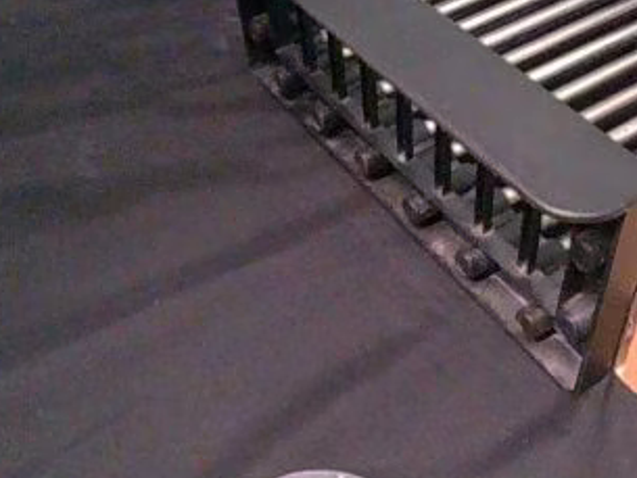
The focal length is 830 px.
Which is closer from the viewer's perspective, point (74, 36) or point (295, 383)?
point (295, 383)

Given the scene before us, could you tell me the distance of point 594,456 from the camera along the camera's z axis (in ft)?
0.78

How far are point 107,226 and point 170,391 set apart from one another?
0.09 meters

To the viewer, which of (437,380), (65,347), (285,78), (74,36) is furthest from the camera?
(74,36)

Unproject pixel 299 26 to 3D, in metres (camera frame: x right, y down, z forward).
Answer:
(-0.007, -0.086, 0.345)

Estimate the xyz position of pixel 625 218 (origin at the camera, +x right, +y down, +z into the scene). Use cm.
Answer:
(7.3, -0.5, 19.1)

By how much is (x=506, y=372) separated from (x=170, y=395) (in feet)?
0.36

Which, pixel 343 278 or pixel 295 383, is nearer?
pixel 295 383

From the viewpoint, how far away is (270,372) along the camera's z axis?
274 millimetres

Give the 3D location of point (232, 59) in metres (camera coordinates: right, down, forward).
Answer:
(-0.039, -0.084, 0.403)

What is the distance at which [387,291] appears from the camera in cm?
29.2

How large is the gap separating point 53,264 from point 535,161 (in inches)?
7.74

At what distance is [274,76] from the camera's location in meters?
0.37

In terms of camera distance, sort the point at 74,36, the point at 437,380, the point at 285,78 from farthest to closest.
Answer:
1. the point at 74,36
2. the point at 285,78
3. the point at 437,380

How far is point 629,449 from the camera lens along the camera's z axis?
0.776ft

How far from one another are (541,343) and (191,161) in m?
0.17

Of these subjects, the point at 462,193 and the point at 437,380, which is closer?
the point at 437,380

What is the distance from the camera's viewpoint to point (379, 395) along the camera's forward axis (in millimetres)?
262

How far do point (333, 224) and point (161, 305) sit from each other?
0.07 m

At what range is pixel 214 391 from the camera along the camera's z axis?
27.2 centimetres

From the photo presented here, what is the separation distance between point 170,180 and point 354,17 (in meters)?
0.12

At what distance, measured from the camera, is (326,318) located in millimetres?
287

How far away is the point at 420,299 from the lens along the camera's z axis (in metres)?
0.29
